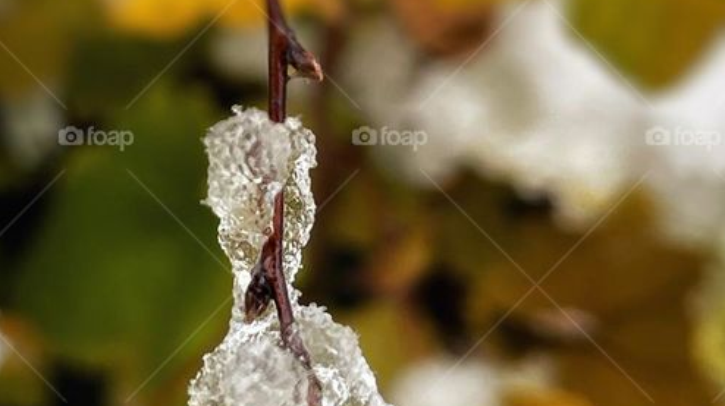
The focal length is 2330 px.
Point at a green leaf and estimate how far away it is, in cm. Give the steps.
Pixel: (132, 241)
Edges: (106, 365), (159, 87)
Size in pixels = sqrt((159 - 106)^2 + (365 - 87)^2) = 283 px
Real size ≈ 3.5 cm
Depth = focal length * real size / size in pixels = 2330 * 3.5 / 283 = 28.8 cm
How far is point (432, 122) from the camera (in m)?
0.30
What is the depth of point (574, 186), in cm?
29.2
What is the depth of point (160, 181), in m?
0.29
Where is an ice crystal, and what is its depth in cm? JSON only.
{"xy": [288, 395], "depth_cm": 22.8}
